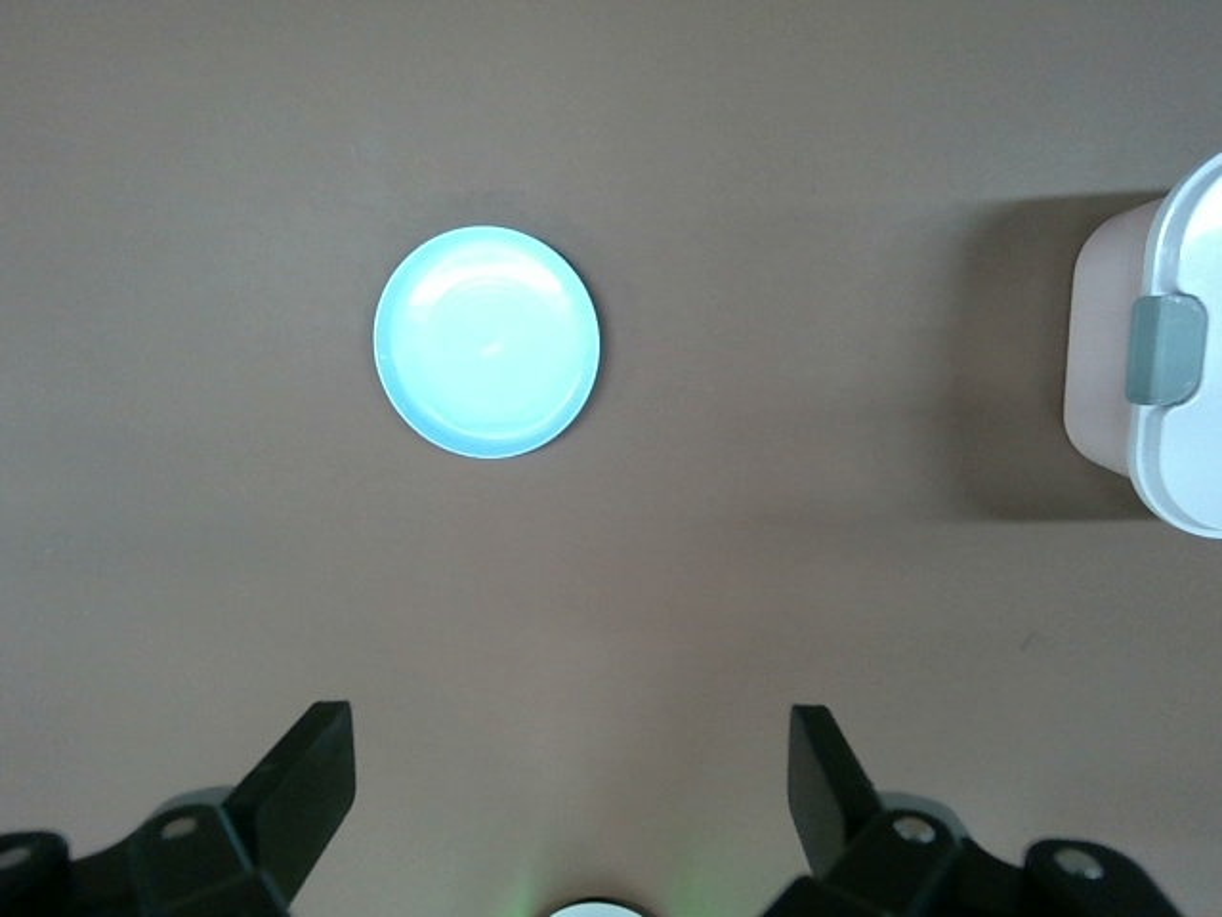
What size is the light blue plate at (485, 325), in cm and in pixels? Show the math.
True size ≈ 18.4 cm
Edge pixels: (486, 228), (486, 457)
Size in the image = 457 - 228 = 229 px
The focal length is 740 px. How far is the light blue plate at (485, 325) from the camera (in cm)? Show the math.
Depth = focal length × true size / size in the image = 740 × 18.4 / 229 = 59.5 cm
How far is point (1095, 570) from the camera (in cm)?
61.8
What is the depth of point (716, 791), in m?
0.678
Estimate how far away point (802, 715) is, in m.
0.143
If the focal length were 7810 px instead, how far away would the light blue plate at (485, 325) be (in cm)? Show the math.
Depth = focal length × true size / size in the image = 7810 × 18.4 / 229 = 627.5 cm
